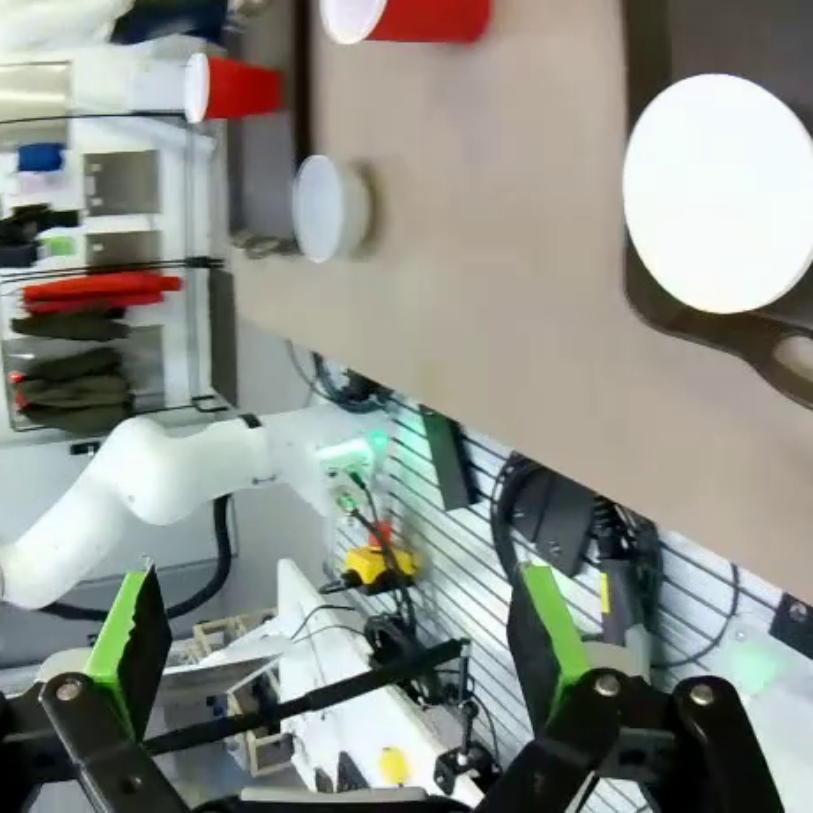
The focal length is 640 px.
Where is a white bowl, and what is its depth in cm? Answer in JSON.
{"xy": [328, 194], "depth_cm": 62.9}
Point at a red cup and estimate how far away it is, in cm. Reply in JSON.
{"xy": [408, 6], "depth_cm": 38.9}
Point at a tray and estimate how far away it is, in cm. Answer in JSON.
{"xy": [796, 29], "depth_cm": 22.1}
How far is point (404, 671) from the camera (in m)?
0.67
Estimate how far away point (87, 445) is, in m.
4.48
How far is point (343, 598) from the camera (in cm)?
110.7
